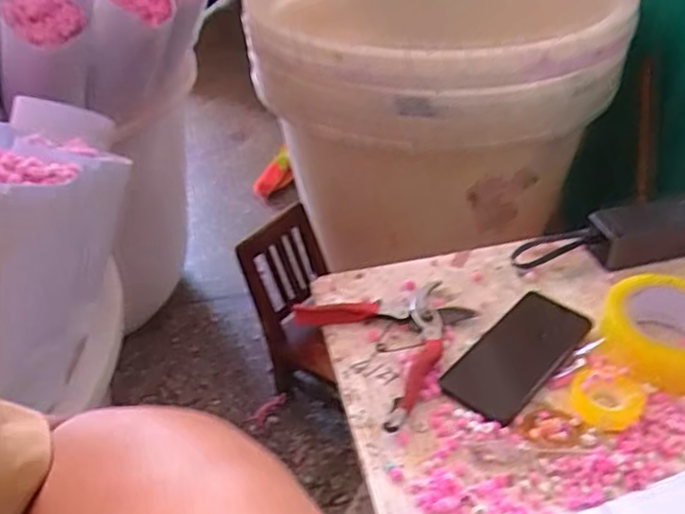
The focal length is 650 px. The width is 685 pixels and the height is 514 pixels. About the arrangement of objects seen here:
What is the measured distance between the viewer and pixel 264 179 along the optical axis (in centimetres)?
189.8

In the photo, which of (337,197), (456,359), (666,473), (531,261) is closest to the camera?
(666,473)

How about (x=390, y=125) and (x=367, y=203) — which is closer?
(x=390, y=125)

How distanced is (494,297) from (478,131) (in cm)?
44.8

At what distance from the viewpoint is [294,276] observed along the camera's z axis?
129.0 cm

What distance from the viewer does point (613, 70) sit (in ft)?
3.651

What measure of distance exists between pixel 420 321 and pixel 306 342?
11.9cm

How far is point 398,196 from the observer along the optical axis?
3.913ft

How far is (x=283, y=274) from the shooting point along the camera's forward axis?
126.8 cm

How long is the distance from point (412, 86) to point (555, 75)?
0.235 meters

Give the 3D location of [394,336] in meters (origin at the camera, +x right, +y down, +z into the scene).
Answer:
(0.052, 0.080, 0.647)

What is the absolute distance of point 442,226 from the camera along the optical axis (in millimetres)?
1234

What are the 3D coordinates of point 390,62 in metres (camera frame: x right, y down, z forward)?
(0.072, -0.291, 0.962)

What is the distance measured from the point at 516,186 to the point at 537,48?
27.3 centimetres

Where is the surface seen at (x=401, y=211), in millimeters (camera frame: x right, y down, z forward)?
(113, -86, 1220)

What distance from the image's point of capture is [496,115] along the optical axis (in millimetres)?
1043

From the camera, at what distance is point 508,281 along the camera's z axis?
0.714m

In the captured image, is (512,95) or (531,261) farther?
(512,95)

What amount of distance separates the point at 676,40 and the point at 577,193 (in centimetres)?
42.5

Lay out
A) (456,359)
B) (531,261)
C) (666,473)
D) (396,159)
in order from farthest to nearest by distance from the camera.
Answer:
(396,159) → (531,261) → (456,359) → (666,473)

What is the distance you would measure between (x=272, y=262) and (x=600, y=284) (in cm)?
70.4

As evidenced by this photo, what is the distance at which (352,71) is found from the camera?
0.998m

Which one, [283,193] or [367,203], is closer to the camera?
[367,203]
